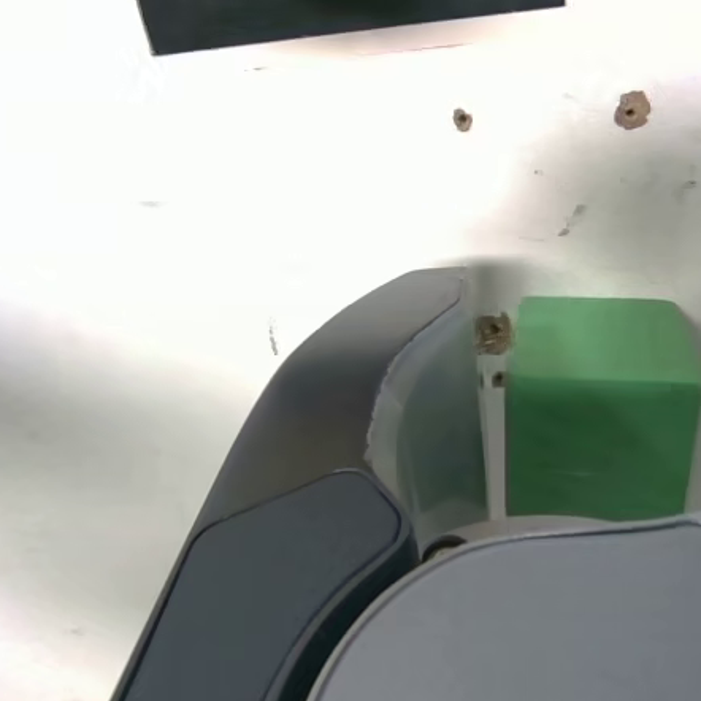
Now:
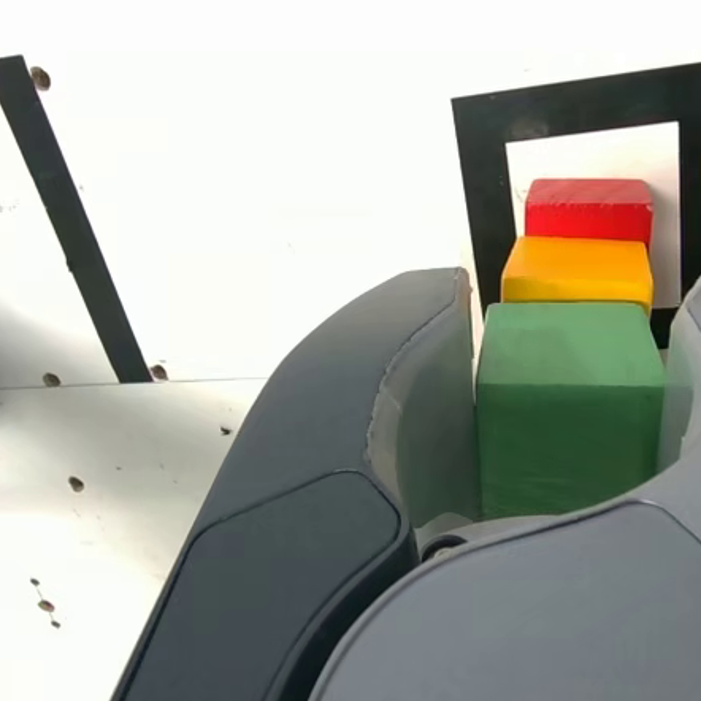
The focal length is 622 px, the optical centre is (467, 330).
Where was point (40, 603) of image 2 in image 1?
out of view
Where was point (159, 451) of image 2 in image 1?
out of view
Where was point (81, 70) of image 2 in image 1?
out of view
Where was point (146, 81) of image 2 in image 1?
out of view
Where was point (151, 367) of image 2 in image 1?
out of view
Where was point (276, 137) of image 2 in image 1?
out of view
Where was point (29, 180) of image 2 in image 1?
out of view
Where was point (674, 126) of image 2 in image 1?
out of view
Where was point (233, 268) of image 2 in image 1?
out of view
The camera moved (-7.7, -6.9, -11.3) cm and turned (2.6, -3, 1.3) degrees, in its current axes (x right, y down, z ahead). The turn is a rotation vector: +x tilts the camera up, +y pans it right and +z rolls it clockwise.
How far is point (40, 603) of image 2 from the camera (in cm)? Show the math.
Match in image 1: out of view, so can't triangulate
Depth by eye ≈ 39.5 cm
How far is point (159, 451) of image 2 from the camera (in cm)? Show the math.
Match in image 1: out of view, so can't triangulate
Depth by eye ≈ 32.2 cm
